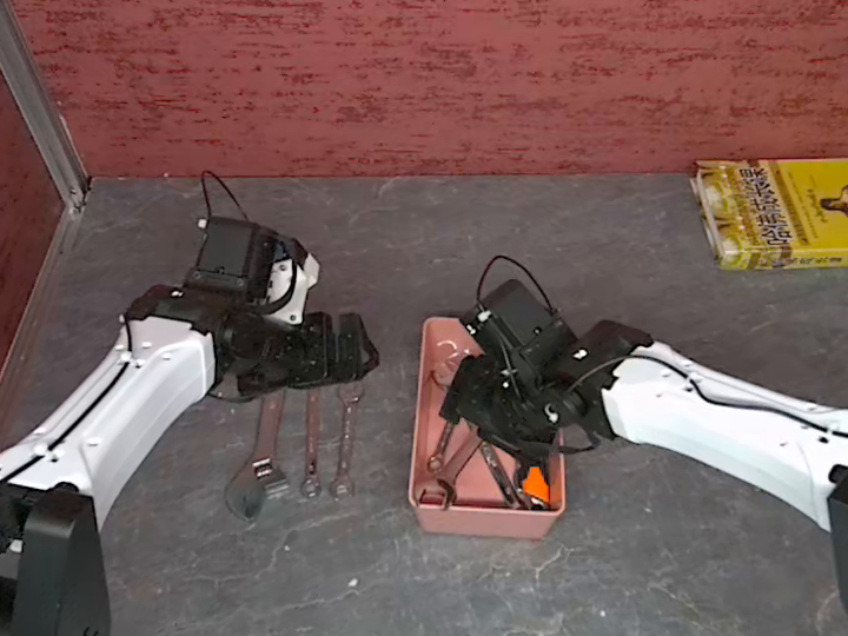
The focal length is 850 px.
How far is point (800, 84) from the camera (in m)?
1.138
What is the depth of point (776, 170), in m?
1.213
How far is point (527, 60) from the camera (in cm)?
110.6
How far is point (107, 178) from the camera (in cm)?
124.9
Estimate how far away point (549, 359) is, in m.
0.698
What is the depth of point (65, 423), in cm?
51.1
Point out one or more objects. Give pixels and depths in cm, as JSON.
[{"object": "small open end wrench", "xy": [344, 487], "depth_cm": 94.0}]
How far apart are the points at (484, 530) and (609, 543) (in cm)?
13.4
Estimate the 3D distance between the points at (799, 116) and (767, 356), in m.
0.353
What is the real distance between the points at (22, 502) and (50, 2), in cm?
77.2
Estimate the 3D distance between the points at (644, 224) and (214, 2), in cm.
64.3
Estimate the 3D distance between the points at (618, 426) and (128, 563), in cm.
55.7
